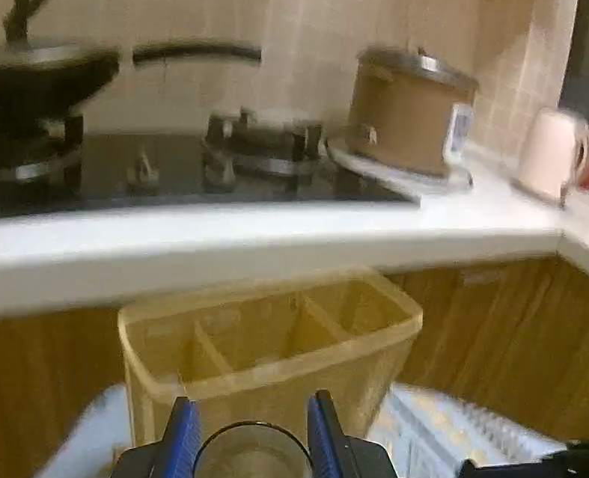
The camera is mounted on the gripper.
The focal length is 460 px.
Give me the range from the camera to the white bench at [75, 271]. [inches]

14.2

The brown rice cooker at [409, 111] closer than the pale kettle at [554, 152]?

yes

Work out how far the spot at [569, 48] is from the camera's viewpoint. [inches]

50.5

